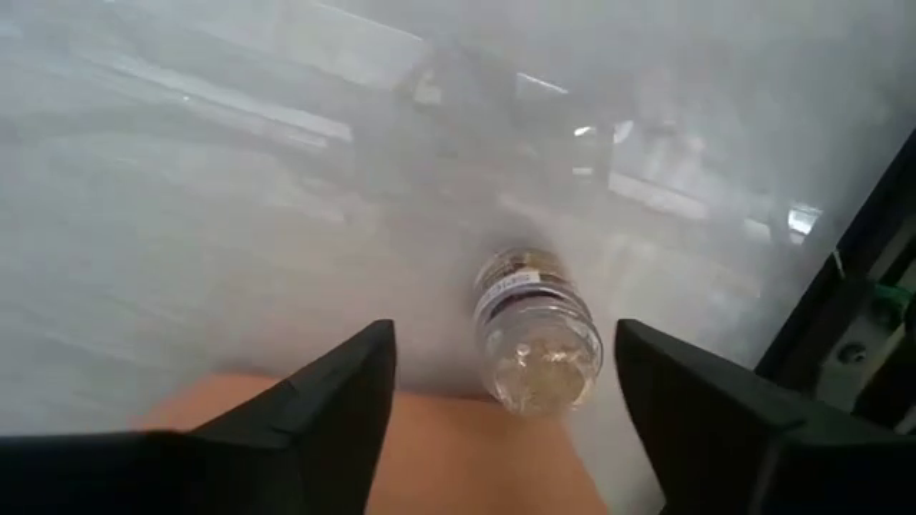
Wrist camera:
The physical width of the labelled jar comes out to 1.4 inches.
